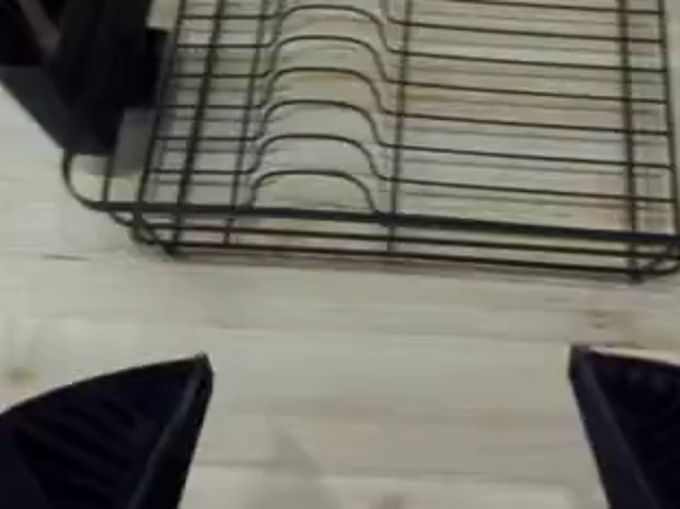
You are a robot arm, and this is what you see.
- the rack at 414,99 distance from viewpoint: 60.4 cm
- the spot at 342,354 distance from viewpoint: 52.0 cm
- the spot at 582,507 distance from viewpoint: 47.0 cm
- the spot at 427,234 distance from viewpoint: 55.3 cm
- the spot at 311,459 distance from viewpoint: 49.1 cm
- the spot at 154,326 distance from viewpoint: 53.5 cm
